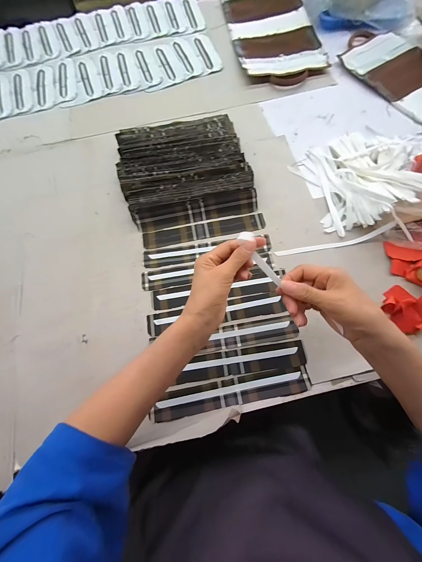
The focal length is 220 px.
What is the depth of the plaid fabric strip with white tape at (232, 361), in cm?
37.4
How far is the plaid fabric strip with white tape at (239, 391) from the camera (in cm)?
35.6
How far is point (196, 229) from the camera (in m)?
0.471
